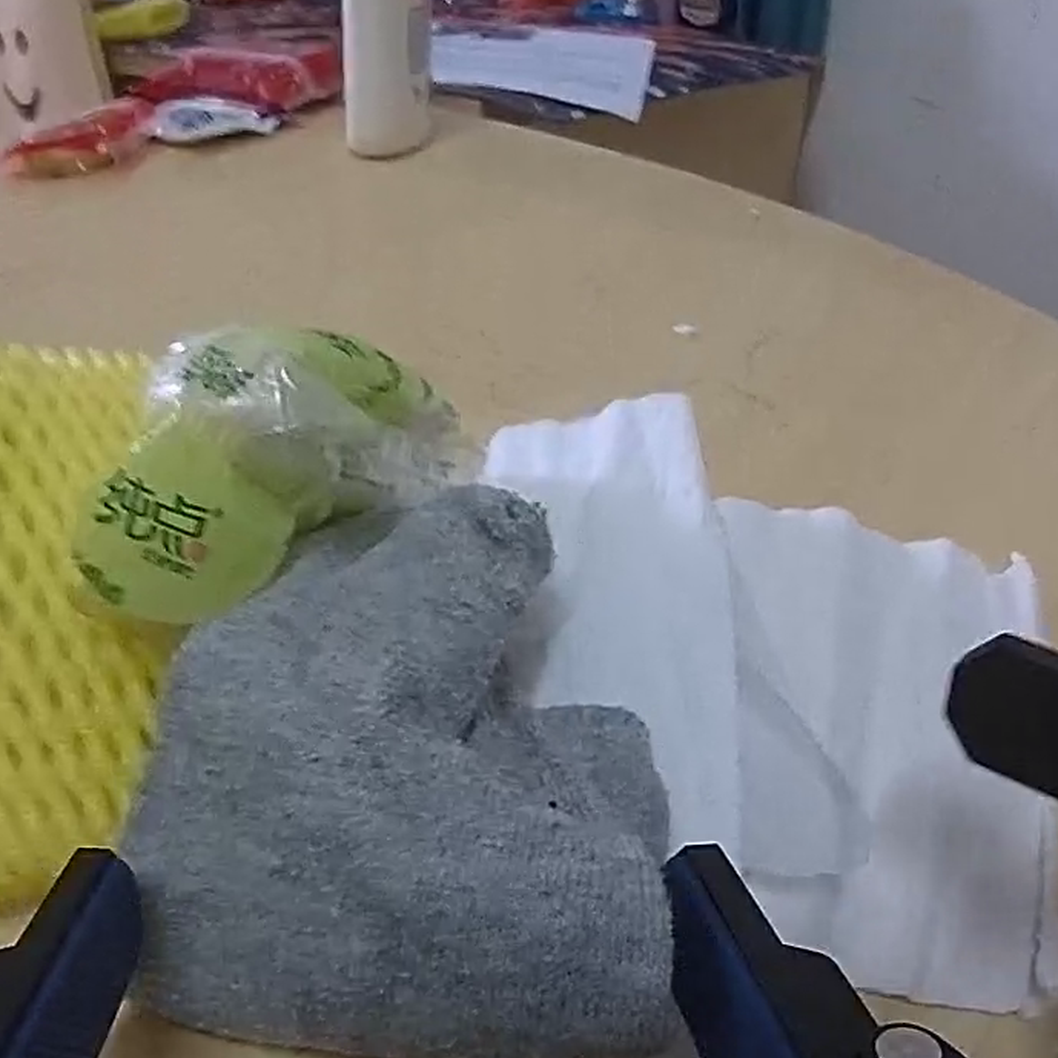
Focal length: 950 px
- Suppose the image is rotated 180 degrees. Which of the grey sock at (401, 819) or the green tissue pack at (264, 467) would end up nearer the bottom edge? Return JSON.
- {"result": "the green tissue pack"}
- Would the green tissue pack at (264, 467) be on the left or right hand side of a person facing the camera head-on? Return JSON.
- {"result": "right"}
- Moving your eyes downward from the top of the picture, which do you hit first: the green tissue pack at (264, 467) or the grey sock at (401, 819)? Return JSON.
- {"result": "the green tissue pack"}
